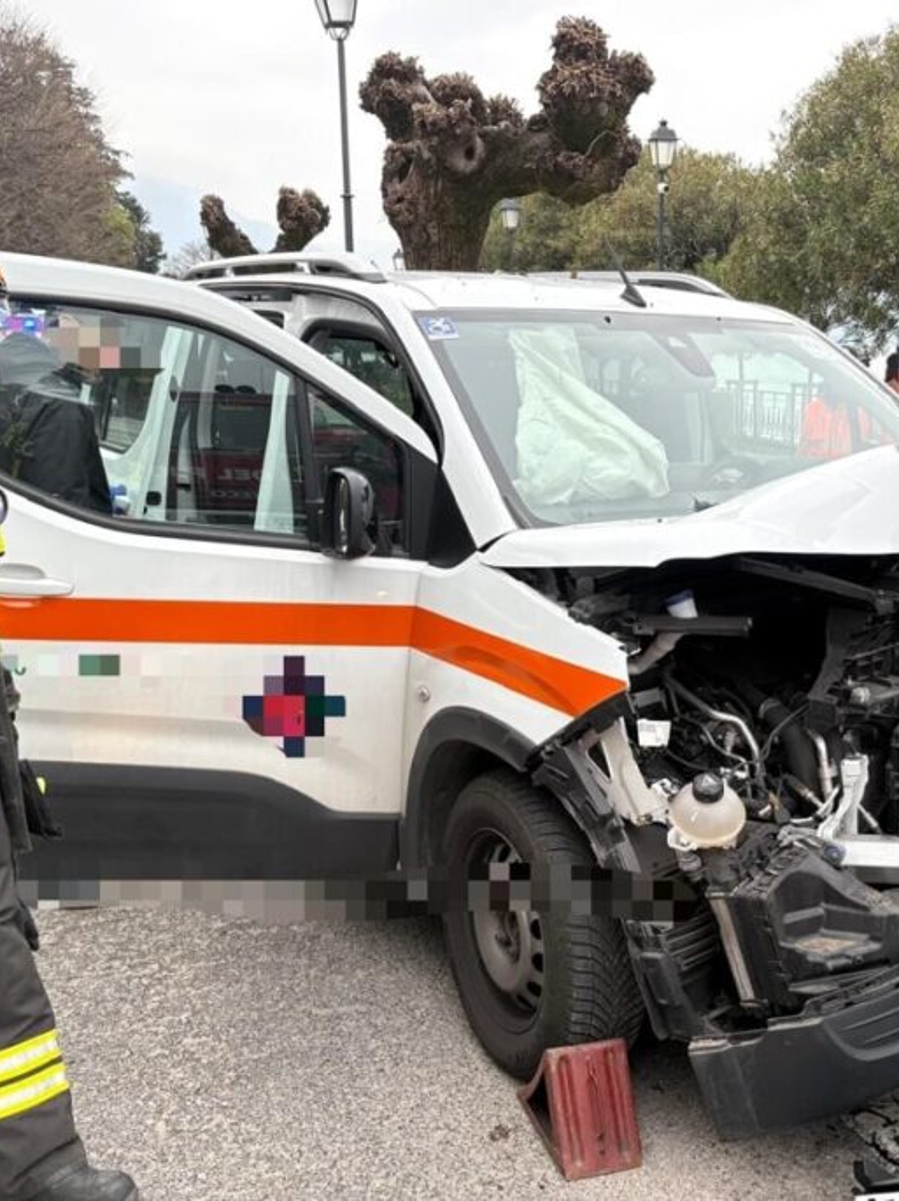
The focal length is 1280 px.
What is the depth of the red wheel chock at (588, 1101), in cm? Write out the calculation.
Edge pixels: (568, 1046), (590, 1178)
Actual size ≈ 31.0 cm
Size in pixels = sqrt((590 - 568)^2 + (1178 - 1046)^2) = 134 px
Distance from the camera = focal length * actual size / size in pixels = 1280 * 31.0 / 134 = 296.1 cm
